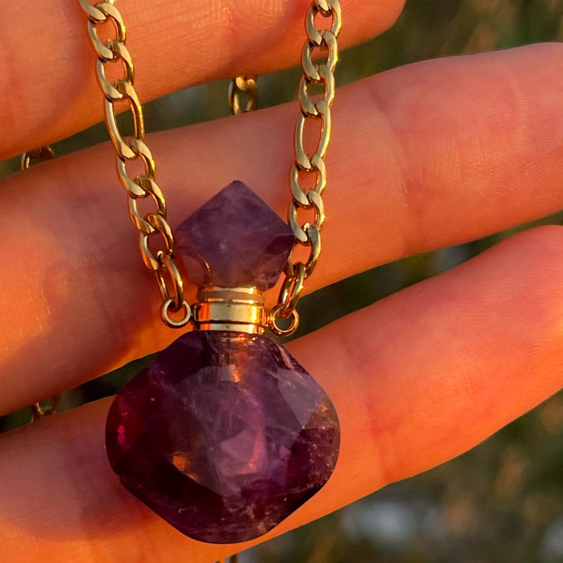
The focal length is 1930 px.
For this image, determine the depth of the amethyst pendant at [225, 396]. (Unit: cm)

16.5cm

How wide does the amethyst pendant at [225, 396] measure? (Unit: cm)

1.8cm

Check the length of the amethyst pendant at [225, 396]. (Unit: cm)

3.1cm

